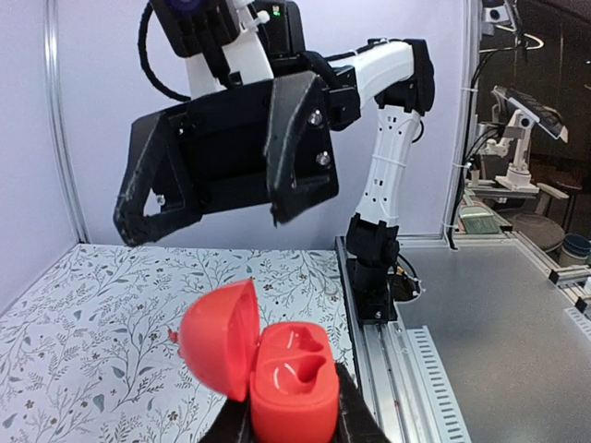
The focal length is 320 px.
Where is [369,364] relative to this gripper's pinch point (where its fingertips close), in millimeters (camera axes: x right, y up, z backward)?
(112, -162, -322)

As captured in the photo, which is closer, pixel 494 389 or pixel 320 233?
pixel 494 389

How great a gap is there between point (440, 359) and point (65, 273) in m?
0.796

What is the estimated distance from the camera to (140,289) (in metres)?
0.577

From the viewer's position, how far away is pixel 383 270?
0.531 m

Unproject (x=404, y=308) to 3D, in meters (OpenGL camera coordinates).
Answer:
(0.199, -0.163, -0.524)

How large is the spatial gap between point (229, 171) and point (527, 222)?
1967 millimetres

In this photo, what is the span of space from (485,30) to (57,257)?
1197 millimetres

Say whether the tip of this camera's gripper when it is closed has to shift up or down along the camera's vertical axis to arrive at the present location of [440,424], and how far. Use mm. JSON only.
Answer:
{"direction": "down", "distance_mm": 209}

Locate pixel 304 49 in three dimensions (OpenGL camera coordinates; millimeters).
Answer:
(10, 151, -256)

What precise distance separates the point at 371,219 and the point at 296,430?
45.8 cm

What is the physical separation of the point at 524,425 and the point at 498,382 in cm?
8.2

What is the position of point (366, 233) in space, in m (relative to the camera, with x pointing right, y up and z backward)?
(0.119, -0.027, -0.502)

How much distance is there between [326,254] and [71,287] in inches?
22.96

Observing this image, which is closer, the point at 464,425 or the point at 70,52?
the point at 464,425

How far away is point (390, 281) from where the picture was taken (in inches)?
23.00

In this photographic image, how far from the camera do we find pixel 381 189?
1.581 feet

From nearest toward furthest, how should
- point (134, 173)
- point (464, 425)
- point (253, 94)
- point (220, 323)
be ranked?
1. point (220, 323)
2. point (134, 173)
3. point (253, 94)
4. point (464, 425)

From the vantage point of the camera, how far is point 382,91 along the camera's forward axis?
17.86 inches

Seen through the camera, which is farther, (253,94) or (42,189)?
(42,189)

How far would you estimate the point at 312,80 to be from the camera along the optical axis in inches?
5.34

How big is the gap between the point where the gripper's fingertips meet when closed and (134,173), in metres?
0.101

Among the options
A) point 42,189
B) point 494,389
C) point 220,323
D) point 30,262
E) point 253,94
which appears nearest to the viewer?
point 220,323

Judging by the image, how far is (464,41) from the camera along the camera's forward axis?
1.837 feet

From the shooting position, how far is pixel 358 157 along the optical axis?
2.264 ft

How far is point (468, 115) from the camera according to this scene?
620 mm

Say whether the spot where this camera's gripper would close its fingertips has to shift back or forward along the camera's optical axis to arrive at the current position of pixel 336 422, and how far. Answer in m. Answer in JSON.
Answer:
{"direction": "back", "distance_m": 0.032}
